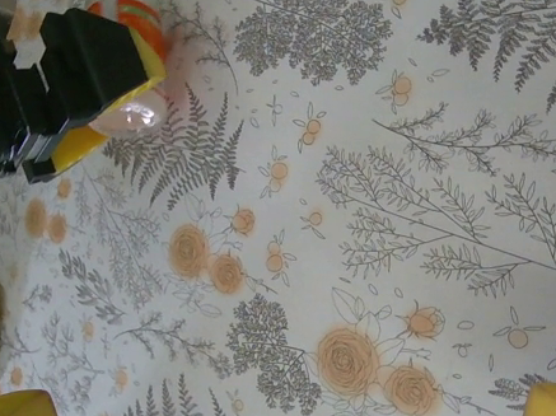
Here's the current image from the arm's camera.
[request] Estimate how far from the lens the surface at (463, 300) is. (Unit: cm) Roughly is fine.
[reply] 26
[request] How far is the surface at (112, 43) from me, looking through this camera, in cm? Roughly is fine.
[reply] 30
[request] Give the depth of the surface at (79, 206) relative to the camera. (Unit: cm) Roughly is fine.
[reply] 46
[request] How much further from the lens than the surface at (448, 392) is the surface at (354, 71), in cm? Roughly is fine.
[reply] 5
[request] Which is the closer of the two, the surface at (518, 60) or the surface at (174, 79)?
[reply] surface at (518, 60)
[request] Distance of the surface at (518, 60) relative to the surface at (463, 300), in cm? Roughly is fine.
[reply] 13
